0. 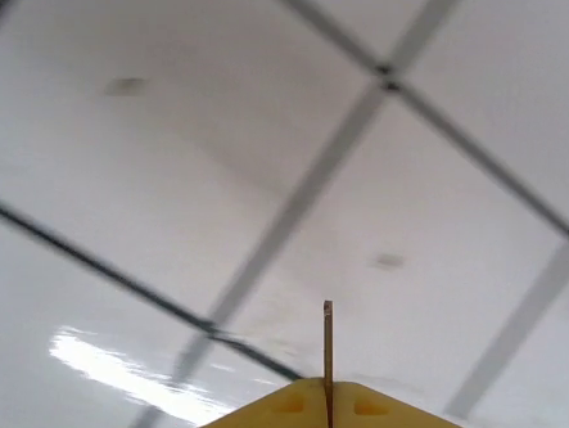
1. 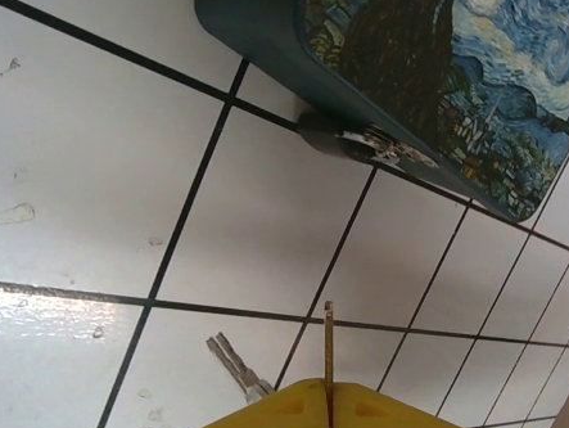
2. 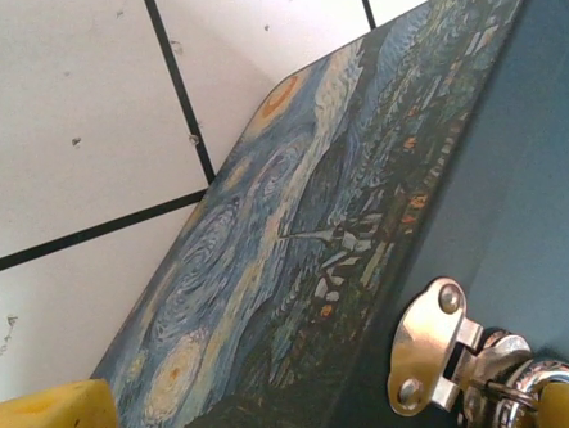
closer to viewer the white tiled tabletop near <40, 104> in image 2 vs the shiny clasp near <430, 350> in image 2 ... The shiny clasp
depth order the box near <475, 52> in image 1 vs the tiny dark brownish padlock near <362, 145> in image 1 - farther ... The tiny dark brownish padlock
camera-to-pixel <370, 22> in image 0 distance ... 16 cm
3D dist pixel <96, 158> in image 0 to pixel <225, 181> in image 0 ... 4 cm
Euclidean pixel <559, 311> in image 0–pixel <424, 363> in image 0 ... 6 cm
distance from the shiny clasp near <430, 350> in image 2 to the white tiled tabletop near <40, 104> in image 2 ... 15 cm
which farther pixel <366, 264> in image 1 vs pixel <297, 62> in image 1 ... Pixel <366, 264> in image 1
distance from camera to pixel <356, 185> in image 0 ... 17 cm
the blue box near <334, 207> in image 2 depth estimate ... 11 cm
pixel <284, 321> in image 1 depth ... 29 cm
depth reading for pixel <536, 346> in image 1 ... 50 cm
